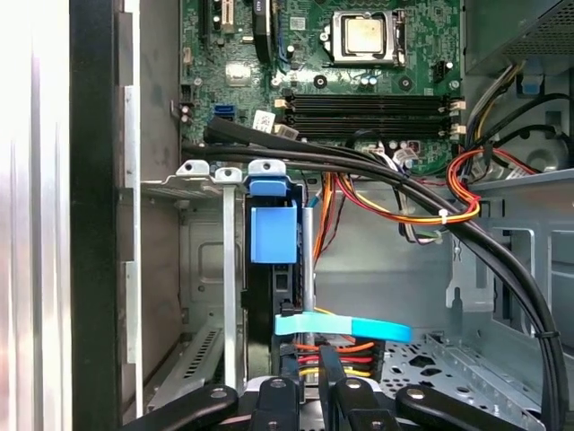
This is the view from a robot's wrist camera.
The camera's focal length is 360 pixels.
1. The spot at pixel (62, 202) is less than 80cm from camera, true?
yes
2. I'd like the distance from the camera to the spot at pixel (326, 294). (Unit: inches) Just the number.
12.8
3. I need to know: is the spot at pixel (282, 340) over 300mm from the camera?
no
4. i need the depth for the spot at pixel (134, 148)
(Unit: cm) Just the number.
15.3
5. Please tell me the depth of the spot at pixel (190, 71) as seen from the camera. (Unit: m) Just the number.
0.302
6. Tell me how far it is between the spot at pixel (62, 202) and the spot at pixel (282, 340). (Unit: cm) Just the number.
25.8
